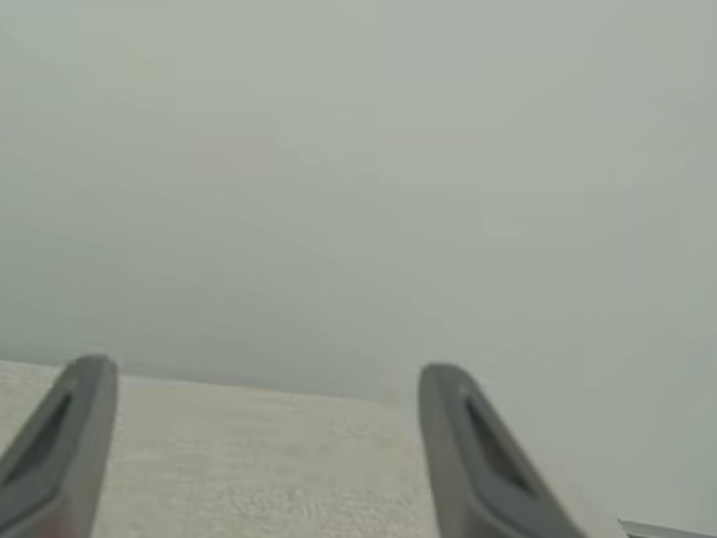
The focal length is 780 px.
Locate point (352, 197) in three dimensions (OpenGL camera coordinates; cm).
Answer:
(-0.6, 5.5, -59.9)

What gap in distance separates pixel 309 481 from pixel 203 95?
31.2 cm

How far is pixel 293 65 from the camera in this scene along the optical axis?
21.13 inches

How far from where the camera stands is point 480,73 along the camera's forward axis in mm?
561

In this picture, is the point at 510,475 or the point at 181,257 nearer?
the point at 510,475

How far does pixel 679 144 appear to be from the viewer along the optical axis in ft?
2.01

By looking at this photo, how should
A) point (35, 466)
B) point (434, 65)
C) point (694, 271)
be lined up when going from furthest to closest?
point (694, 271), point (434, 65), point (35, 466)

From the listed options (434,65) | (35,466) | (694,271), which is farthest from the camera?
(694,271)

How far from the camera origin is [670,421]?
0.78 m

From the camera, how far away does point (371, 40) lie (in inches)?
21.13

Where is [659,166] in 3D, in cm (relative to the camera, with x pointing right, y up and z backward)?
(22.6, 7.6, -62.0)

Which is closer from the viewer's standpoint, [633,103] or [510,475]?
[510,475]

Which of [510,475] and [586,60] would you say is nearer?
[510,475]

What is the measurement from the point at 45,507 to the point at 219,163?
508 mm

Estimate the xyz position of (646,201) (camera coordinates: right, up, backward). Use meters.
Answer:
(0.223, 0.052, -0.637)

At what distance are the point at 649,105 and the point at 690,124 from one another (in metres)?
0.04

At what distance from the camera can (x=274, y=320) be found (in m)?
0.65

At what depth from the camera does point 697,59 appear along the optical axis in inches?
22.70

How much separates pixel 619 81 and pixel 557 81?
0.146 ft

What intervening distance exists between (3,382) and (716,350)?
2.076 ft

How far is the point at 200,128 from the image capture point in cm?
55.2

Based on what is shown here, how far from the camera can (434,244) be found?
633 mm

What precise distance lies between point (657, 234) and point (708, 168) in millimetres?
63
